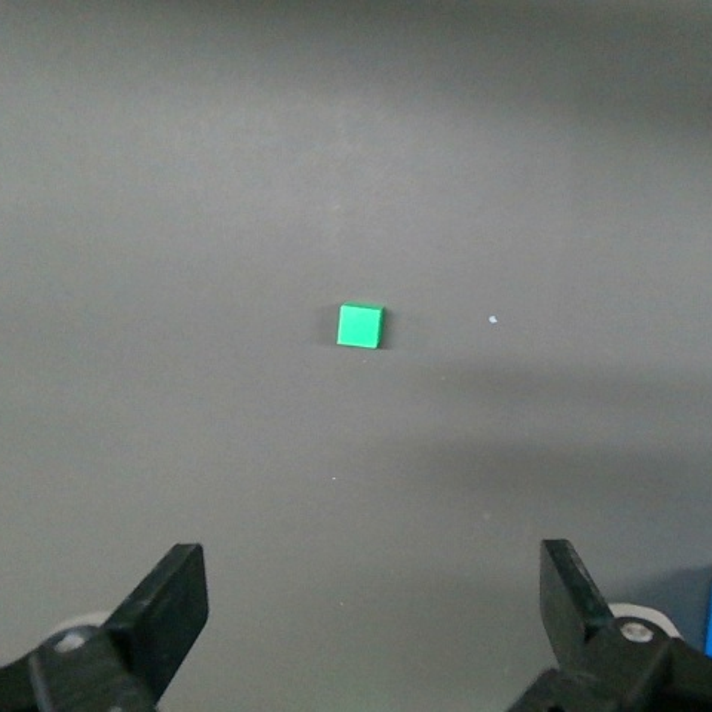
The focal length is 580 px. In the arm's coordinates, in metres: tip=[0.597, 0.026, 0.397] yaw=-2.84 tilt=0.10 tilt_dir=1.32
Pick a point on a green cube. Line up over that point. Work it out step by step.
Green cube: at (362, 319)
Where the gripper would land: (422, 354)
Offset right in the picture ≈ -0.052 m
Offset up in the picture ≈ 0.037 m
Picture right, in the arm's axes = (cos(yaw), sin(yaw)) = (cos(-2.84), sin(-2.84)) = (-0.955, -0.297)
Picture up, in the arm's axes = (-sin(yaw), cos(yaw)) = (0.297, -0.955)
Move = offset right × picture right + offset up × picture up = -0.052 × (-0.955, -0.297) + 0.037 × (0.297, -0.955) = (0.061, -0.020) m
Goal = tip + move = (0.597, 0.026) + (0.061, -0.020) = (0.658, 0.006) m
Length of the move = √(0.061² + (-0.020)²) = 0.064 m
Lined up before moving (within 0.02 m)? 0.064 ≥ 0.02, so no
